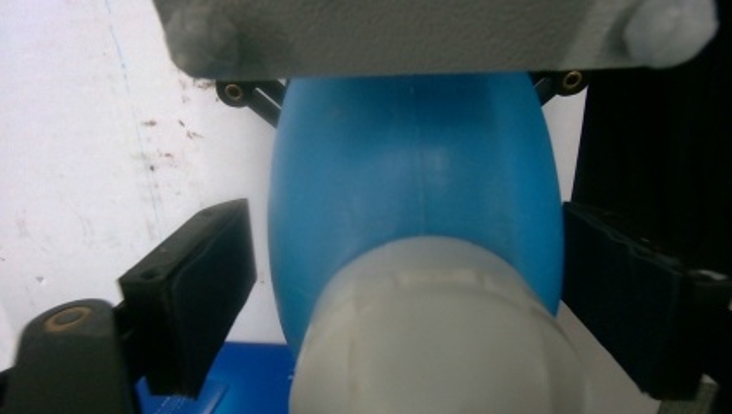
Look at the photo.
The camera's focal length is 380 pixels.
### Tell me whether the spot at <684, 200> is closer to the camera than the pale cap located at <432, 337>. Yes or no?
No.

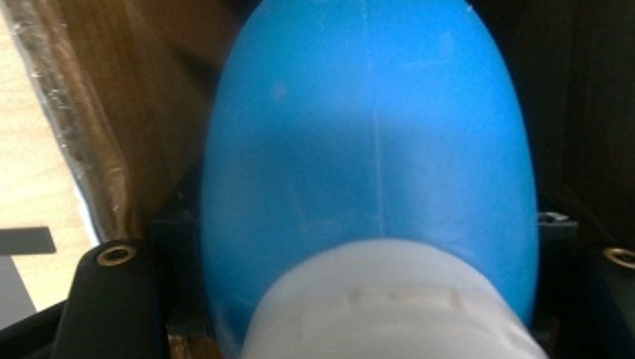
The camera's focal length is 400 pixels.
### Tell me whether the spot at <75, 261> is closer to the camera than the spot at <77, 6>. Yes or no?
No.

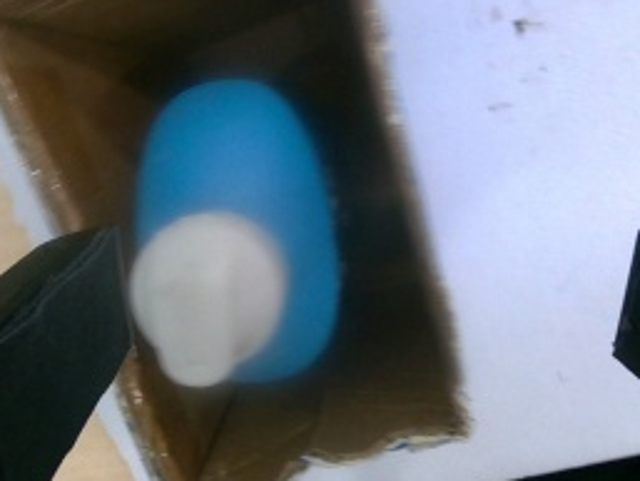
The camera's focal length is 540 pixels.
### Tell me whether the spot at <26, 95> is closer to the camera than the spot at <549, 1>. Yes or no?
Yes.

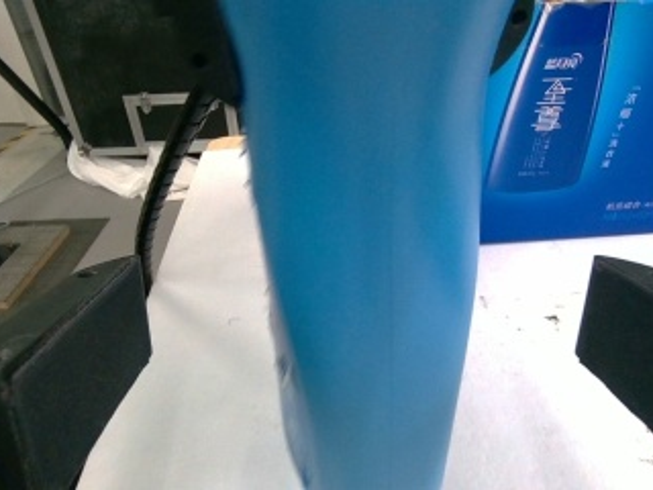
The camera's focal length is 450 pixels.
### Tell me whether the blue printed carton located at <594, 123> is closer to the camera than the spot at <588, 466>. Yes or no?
No.

